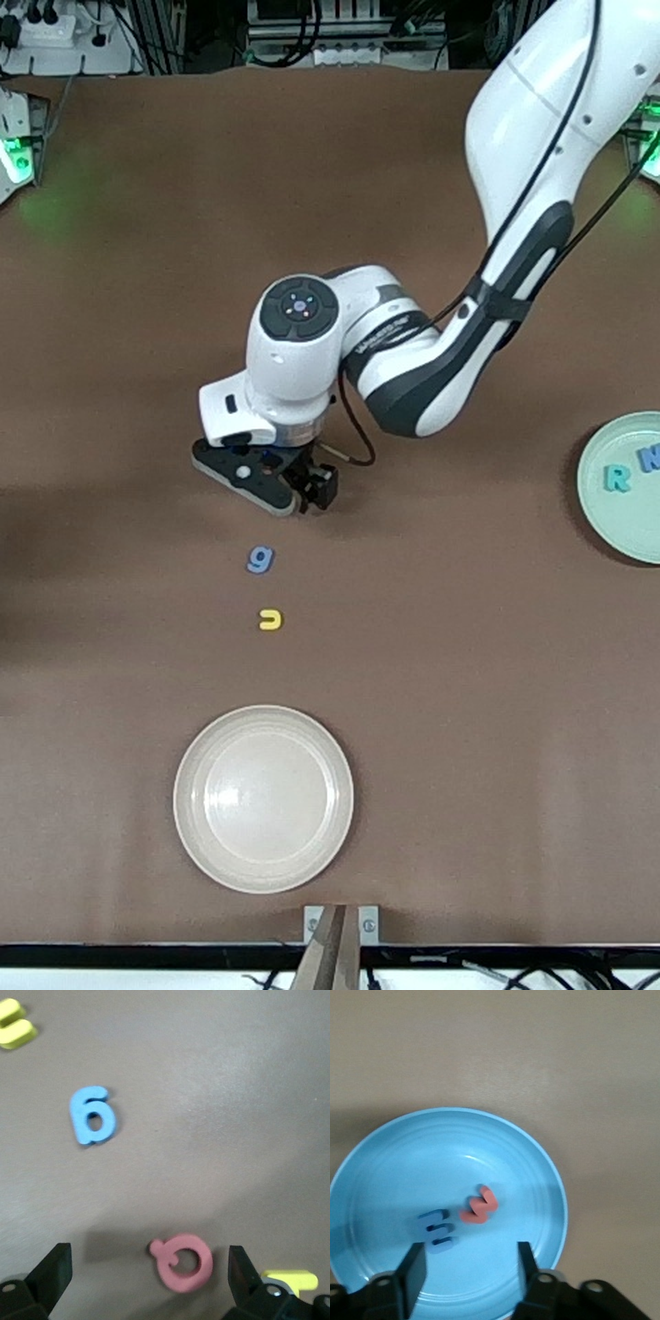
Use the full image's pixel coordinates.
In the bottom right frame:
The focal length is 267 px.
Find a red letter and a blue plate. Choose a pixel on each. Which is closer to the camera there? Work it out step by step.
Red letter: pixel (479, 1206), depth ≈ 23.2 cm
Blue plate: pixel (357, 1176), depth ≈ 20.8 cm
Depths: 20.8 < 23.2
Closer: blue plate
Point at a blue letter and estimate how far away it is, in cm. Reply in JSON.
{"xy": [436, 1230], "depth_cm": 23.0}
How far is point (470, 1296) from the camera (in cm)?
24.4
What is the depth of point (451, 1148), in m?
0.224
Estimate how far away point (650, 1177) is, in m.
0.265
